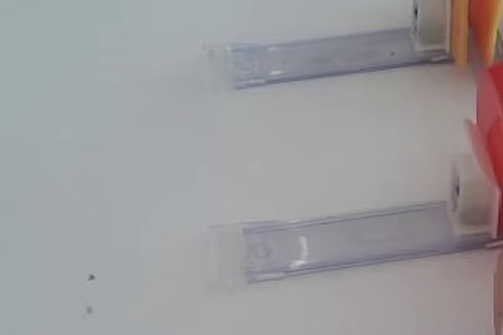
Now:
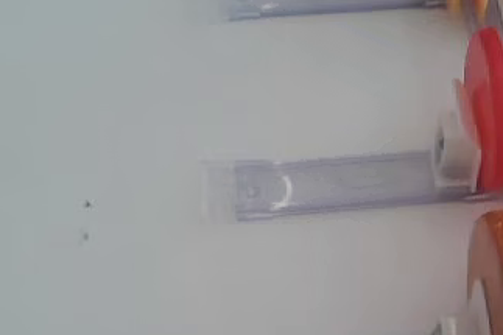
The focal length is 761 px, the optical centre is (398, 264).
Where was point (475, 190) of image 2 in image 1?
[496, 236]
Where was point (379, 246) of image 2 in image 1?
[398, 300]
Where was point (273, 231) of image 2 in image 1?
[285, 291]
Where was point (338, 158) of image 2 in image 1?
[351, 213]
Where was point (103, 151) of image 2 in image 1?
[108, 223]
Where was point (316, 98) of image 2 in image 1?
[326, 157]
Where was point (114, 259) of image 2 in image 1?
[118, 330]
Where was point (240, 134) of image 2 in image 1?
[248, 197]
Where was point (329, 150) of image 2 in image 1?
[341, 206]
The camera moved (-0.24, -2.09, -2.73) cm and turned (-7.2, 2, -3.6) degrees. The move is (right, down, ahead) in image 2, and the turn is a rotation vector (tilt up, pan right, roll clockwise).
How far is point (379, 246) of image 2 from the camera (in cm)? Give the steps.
In image 1: (398, 300)
Lens distortion: small
Without the rotation = (398, 300) rotated by (7.2, -2, 3.6) degrees = (372, 203)
Disparity in y = 203 - 246 = -43 px
Pixels from centre = 203 - 264 = -61 px
Depth = (focal length · move down - pixels from centre · move ahead) / disparity = (761 · (-2.09) - (-61) · (-2.73)) / (-43) = (-1590.49 - 166.53) / (-43) = -1757.02 / (-43) = 40.9 cm
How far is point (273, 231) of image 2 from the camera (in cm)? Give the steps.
In image 1: (285, 291)
Lens distortion: small
Without the rotation = (285, 291) rotated by (7.2, -2, 3.6) degrees = (259, 187)
Disparity in y = 187 - 231 = -44 px
Pixels from centre = 187 - 264 = -77 px
Depth = (focal length · move down - pixels from centre · move ahead) / disparity = (761 · (-2.09) - (-77) · (-2.73)) / (-44) = (-1590.49 - 210.21) / (-44) = -1800.7 / (-44) = 40.9 cm
